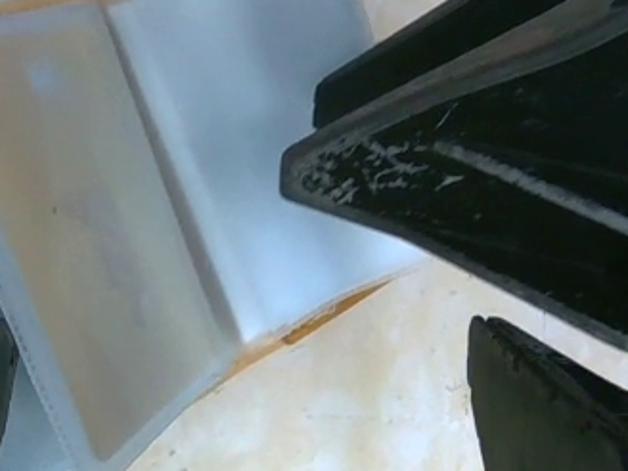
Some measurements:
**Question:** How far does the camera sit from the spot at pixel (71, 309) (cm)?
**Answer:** 16.1 centimeters

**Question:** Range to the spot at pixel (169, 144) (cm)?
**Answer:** 19.7 centimeters

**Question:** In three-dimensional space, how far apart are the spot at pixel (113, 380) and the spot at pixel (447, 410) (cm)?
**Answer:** 13.0 centimeters

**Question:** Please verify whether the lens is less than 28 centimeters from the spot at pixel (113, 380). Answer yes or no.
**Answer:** yes

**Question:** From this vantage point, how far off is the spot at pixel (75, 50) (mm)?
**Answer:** 176 millimeters

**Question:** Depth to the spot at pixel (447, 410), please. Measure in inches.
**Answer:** 10.4 inches

